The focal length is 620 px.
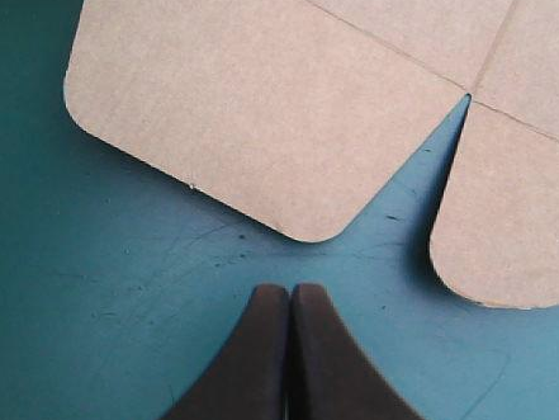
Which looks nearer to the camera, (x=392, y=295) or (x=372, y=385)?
(x=372, y=385)

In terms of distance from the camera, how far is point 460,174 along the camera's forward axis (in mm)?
265

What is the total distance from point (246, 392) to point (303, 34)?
0.674ft

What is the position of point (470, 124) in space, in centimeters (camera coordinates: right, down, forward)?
(8.2, -3.6, 26.6)

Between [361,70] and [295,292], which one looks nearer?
[295,292]

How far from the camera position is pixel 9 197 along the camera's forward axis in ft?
0.884

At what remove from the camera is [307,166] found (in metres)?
0.259

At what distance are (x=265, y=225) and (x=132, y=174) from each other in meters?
0.062

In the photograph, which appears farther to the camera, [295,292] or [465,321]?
[465,321]

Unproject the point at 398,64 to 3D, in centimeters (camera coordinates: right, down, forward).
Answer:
(5.1, -6.3, 26.5)

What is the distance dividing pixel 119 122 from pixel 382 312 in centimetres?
13.5

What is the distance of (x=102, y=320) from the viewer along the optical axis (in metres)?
0.266

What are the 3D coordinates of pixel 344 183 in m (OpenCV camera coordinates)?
(0.027, -0.011, 0.260)

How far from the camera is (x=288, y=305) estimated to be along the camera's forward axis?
110mm

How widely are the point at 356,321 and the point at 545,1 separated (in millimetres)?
164

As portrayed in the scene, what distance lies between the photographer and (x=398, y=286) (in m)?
0.271

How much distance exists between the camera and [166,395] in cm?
26.3

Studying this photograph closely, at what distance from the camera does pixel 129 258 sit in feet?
0.881

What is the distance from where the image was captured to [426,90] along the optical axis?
265 millimetres

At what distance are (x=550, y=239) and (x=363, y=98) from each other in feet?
0.319

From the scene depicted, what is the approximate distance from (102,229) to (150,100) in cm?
5.9
